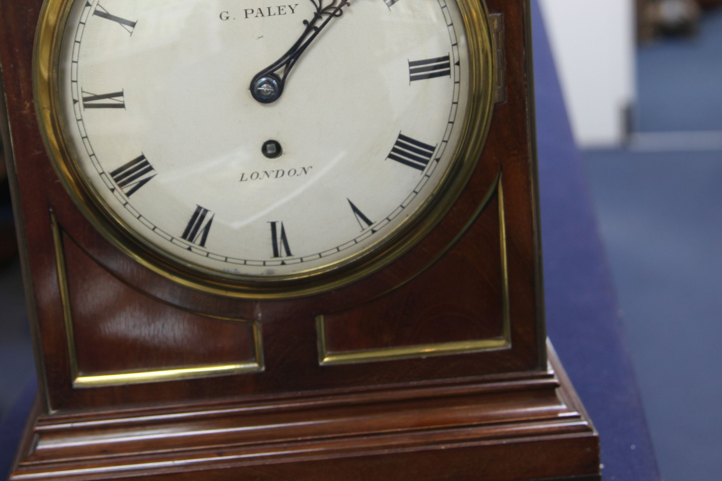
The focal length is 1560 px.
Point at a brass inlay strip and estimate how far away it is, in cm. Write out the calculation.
Location: (141, 372)
Endpoints: (61, 303), (262, 369)
Apparent size = √((262 - 61)² + (369 - 303)²) = 212 px
Physical size ≈ 10.3 cm
Depth = focal length · physical size / apparent size = 1560 · 10.3 / 212 = 75.8 cm
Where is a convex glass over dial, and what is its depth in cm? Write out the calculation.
Location: (264, 69)
Endpoints: (37, 79), (488, 62)
Apparent size = √((488 - 37)² + (79 - 62)²) = 451 px
Physical size ≈ 21.1 cm
Depth = focal length · physical size / apparent size = 1560 · 21.1 / 451 = 73.0 cm
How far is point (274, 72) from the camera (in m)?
0.72
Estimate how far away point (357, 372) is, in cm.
76.1
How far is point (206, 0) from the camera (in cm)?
71.9
